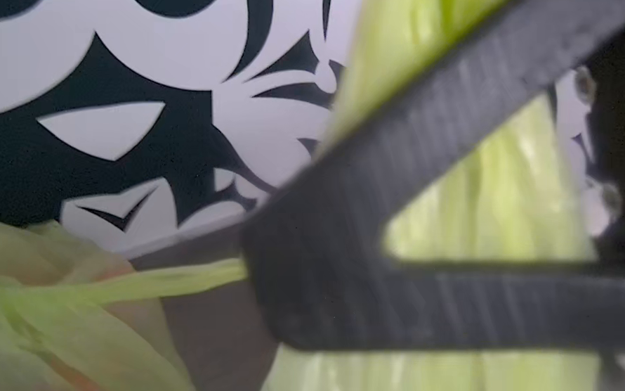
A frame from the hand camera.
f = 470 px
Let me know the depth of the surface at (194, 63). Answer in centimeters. Roughly 62.5 cm.
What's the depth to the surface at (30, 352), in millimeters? Roughly 397 mm.
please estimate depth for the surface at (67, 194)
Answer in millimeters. Roughly 620 mm.
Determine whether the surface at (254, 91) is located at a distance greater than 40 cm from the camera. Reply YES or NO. YES.
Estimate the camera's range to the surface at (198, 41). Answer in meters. Roughly 0.612 m.
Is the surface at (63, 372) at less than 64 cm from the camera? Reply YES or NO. YES.
